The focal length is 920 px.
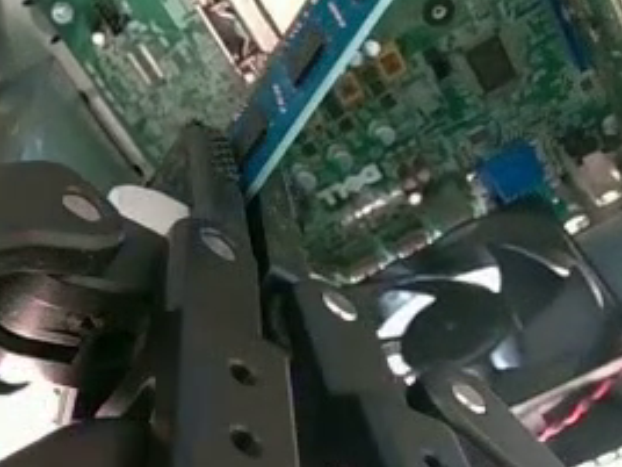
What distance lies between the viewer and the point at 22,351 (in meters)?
0.108

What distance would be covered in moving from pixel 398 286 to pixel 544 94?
100 mm

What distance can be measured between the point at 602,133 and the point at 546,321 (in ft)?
0.403

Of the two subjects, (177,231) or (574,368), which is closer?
(177,231)

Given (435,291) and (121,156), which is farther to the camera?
(121,156)

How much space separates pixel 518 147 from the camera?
1.266 ft

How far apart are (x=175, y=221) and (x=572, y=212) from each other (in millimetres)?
268

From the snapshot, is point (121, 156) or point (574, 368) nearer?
point (574, 368)

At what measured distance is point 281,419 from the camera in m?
0.093

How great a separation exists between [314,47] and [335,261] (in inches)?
9.68

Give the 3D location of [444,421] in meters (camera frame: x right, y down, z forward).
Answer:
(0.016, 0.023, 0.119)

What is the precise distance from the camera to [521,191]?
1.261 ft

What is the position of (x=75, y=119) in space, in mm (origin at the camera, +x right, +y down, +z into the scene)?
(-89, -43, 341)

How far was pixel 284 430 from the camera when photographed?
0.091 metres

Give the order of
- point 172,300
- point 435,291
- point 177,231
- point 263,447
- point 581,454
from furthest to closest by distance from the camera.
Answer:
point 435,291 → point 581,454 → point 177,231 → point 172,300 → point 263,447

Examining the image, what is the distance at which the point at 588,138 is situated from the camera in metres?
0.382

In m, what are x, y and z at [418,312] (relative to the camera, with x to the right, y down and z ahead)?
(0.036, 0.027, 0.325)

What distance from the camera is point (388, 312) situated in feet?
1.126

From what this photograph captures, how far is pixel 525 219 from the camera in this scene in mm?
332

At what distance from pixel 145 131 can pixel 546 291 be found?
161mm

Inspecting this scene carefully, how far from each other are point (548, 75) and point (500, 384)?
14.5 cm

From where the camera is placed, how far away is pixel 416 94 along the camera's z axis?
370 millimetres

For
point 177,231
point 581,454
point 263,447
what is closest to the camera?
point 263,447
